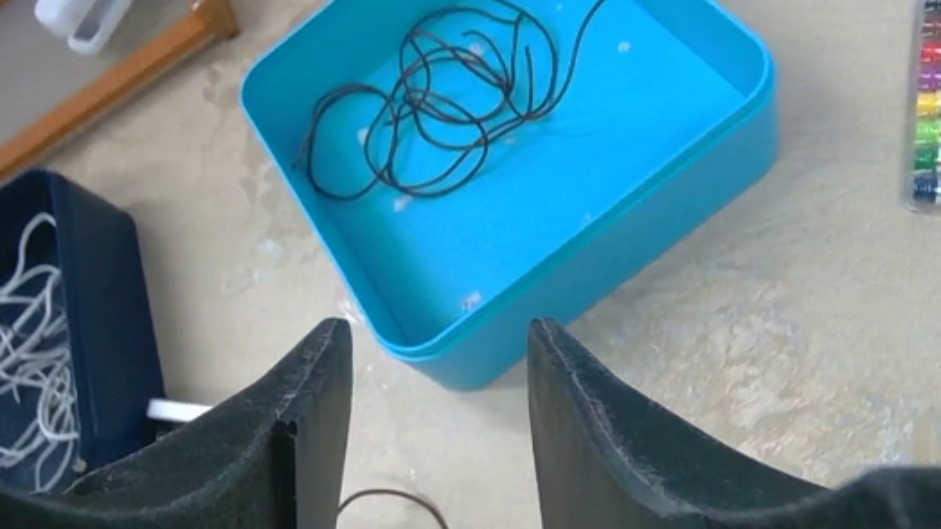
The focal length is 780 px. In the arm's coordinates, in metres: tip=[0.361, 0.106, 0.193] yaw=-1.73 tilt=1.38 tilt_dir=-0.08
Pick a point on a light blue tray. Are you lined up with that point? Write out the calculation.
Light blue tray: at (466, 263)
Going straight down, the gripper lands at: (627, 488)
Offset right in the picture ≈ -0.062 m
Offset up in the picture ≈ 0.104 m
Picture right, in the arm's axes = (cos(yaw), sin(yaw)) = (cos(-1.73), sin(-1.73)) = (-0.159, -0.987)
Picture up, in the arm's axes = (-sin(yaw), cos(yaw)) = (0.987, -0.159)
Move = offset right * picture right + offset up * picture up = -0.062 * (-0.159, -0.987) + 0.104 * (0.987, -0.159) = (0.113, 0.045) m
Goal = tip + move = (0.361, 0.106) + (0.113, 0.045) = (0.474, 0.151) m
Length of the move = sqrt(0.113^2 + 0.045^2) = 0.122 m
Lined up (within 0.02 m)? 0.122 >= 0.02, so no
